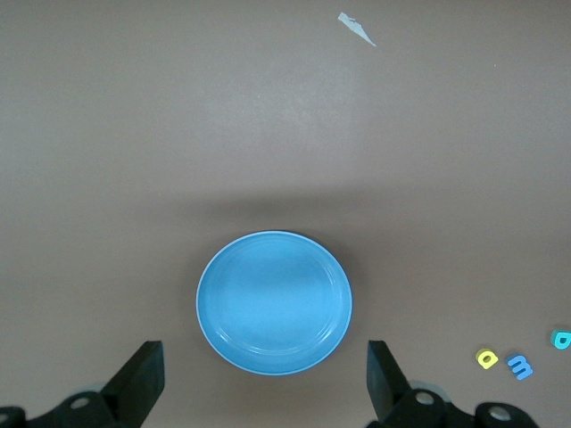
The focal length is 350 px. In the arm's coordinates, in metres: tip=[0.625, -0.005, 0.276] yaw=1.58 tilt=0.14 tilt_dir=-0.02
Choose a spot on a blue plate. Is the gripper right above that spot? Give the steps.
Blue plate: at (274, 292)
Spot straight below the gripper: (281, 217)
Offset right in the picture: about -0.011 m
Offset up in the picture: about -0.099 m
Picture right, in the arm's axes = (cos(yaw), sin(yaw)) = (cos(1.58), sin(1.58)) = (-0.009, 1.000)
Picture up, in the arm's axes = (-sin(yaw), cos(yaw)) = (-1.000, -0.009)
Move = offset right * picture right + offset up * picture up = -0.011 * (-0.009, 1.000) + (-0.099) * (-1.000, -0.009) = (0.099, -0.010) m
Target = tip + move = (0.625, -0.005) + (0.099, -0.010) = (0.724, -0.015) m
Length of the move = sqrt(0.099^2 + (-0.010)^2) = 0.100 m
Lined up (within 0.02 m)? 0.100 >= 0.02, so no
